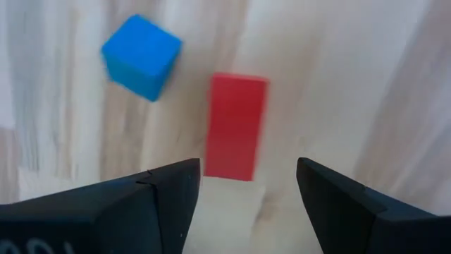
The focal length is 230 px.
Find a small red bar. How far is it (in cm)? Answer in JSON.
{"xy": [236, 127], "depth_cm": 12.7}
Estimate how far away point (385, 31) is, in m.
0.121
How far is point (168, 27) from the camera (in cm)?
12.7
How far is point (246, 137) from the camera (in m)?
0.129
